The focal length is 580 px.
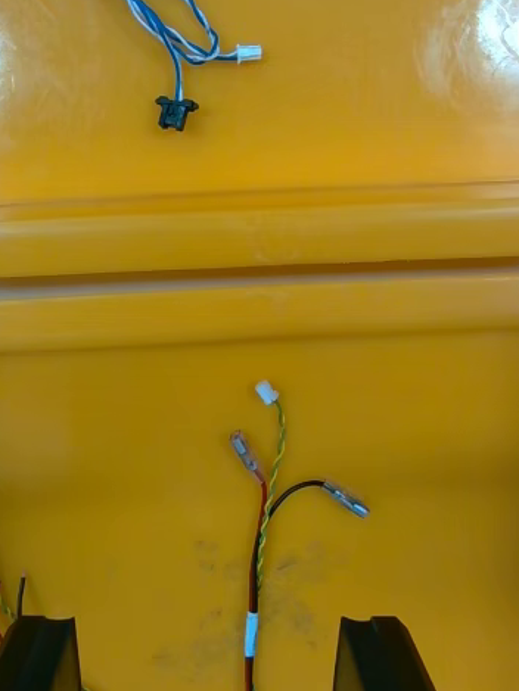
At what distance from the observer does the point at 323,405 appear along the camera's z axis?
0.234 metres

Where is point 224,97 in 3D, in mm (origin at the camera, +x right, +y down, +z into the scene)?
(-12, -86, 203)

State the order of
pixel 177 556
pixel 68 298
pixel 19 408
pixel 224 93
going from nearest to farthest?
pixel 68 298, pixel 224 93, pixel 19 408, pixel 177 556

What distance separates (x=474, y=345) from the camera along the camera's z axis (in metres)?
0.232

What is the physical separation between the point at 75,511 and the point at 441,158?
0.652ft

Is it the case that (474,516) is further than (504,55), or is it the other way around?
(474,516)

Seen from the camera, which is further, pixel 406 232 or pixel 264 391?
pixel 264 391

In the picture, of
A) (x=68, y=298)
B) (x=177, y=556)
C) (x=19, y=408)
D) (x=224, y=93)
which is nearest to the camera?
(x=68, y=298)

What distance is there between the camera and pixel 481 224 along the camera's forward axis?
0.157m

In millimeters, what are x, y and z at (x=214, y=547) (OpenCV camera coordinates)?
(-19, 86, 247)

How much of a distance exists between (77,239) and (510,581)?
9.12 inches

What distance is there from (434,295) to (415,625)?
0.570 feet

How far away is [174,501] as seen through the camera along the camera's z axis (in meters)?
0.240

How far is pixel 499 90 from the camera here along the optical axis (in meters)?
0.210

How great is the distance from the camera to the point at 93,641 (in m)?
0.255

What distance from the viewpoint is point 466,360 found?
23.3 centimetres

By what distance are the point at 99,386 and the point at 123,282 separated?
8.1 cm

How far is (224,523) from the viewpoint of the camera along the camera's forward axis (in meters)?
0.244

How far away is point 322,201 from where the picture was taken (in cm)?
18.5

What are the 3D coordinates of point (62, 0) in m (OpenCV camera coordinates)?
(-0.066, -0.117, 0.192)

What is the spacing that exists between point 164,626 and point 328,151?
0.211 metres

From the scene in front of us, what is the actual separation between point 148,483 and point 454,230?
0.503 feet

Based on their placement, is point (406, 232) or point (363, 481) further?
point (363, 481)
